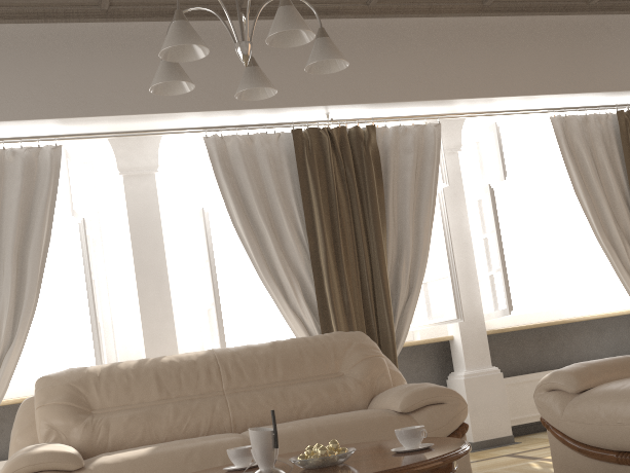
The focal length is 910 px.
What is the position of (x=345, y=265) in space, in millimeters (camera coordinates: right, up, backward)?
(193, -183, -5658)

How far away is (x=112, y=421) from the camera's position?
4380 mm

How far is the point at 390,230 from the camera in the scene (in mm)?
5808

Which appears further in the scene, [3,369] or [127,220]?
[127,220]

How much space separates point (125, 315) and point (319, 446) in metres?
3.32

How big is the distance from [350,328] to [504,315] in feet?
4.30

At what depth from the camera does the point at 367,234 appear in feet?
18.9

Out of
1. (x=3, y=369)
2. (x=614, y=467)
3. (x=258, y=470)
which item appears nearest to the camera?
(x=258, y=470)

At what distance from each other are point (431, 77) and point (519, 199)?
162 cm

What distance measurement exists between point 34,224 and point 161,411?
1.50m

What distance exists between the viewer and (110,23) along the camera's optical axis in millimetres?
5417

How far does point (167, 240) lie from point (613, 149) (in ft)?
10.4

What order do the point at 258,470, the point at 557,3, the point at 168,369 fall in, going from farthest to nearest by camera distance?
the point at 557,3 → the point at 168,369 → the point at 258,470

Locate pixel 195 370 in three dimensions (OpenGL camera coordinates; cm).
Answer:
(-60, -68, -464)

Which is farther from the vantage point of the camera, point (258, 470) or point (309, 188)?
point (309, 188)

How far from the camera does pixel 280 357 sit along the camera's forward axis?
188 inches

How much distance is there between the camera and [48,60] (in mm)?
5286

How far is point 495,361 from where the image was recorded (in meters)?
6.65

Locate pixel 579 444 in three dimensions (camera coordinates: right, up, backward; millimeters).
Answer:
(1127, -888, -3788)

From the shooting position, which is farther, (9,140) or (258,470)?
(9,140)

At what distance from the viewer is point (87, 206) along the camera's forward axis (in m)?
6.20

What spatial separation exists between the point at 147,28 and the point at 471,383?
10.1 ft

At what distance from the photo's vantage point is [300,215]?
5.69 m
